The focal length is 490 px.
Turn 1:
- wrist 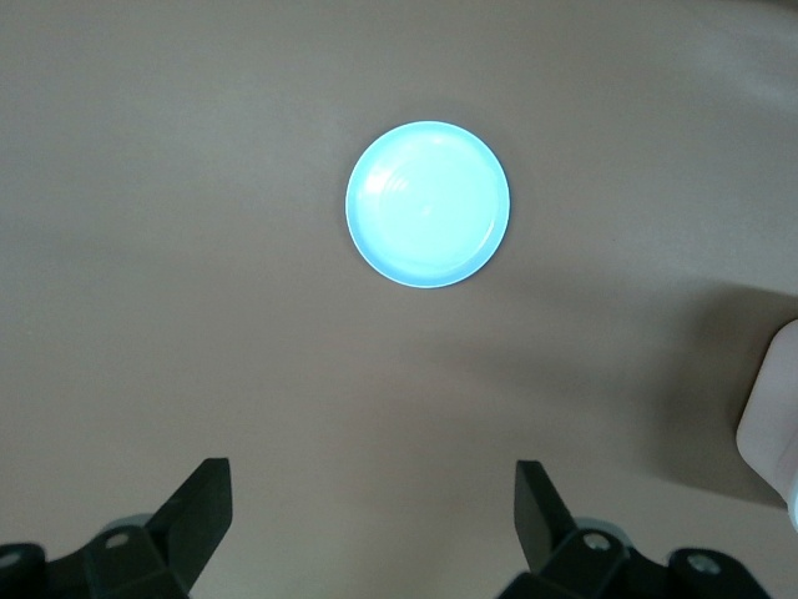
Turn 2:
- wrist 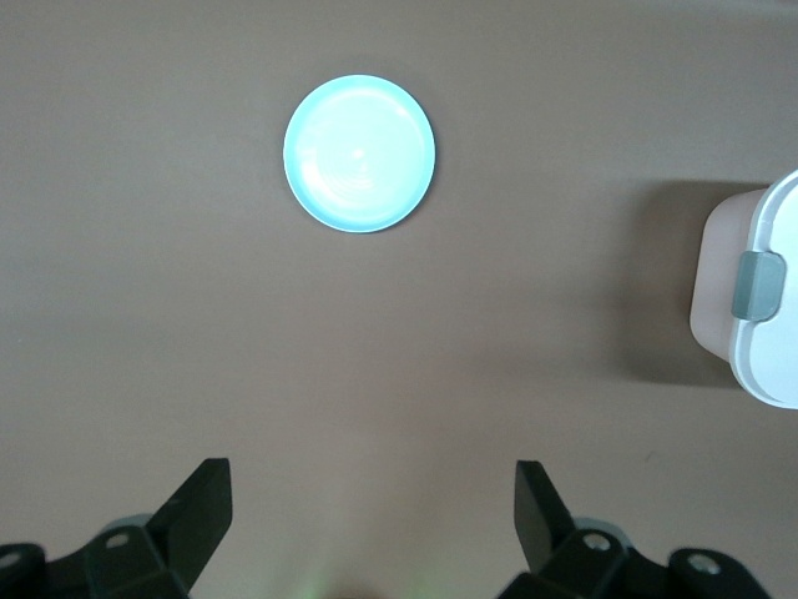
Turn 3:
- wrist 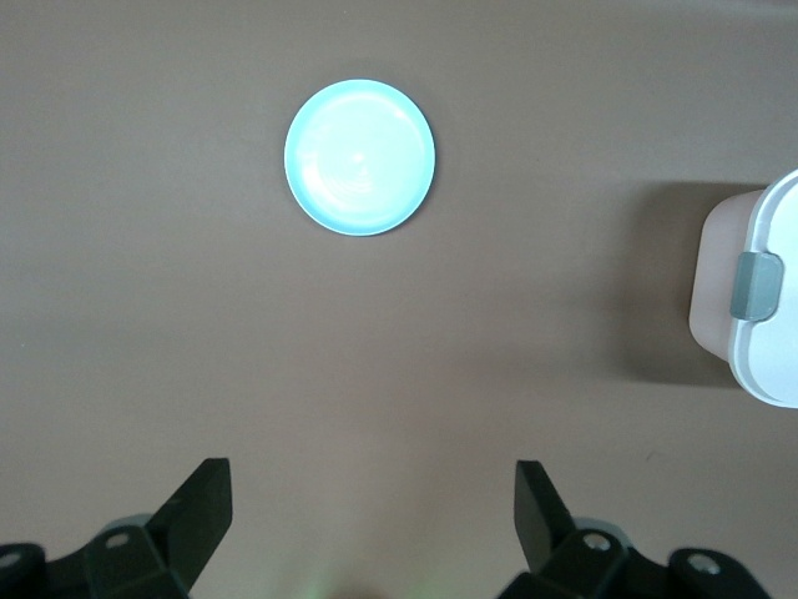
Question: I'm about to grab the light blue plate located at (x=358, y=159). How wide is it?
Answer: 18.8 centimeters.

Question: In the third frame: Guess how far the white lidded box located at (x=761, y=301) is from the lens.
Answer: 45.5 centimeters.

